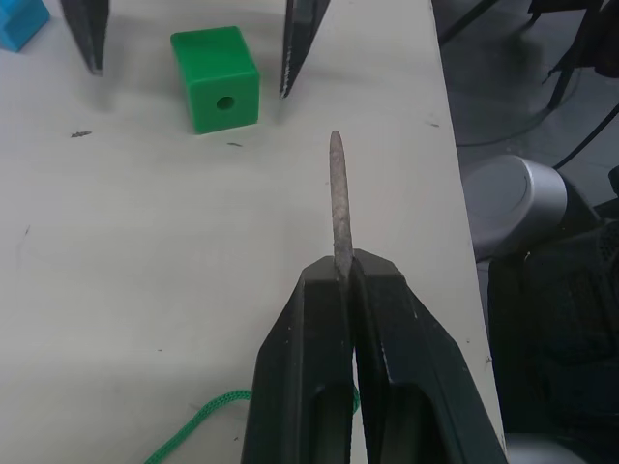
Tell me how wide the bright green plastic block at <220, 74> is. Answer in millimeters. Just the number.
27

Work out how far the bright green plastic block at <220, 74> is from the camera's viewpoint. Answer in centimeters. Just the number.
14.3

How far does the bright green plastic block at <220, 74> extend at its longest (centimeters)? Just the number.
3.9

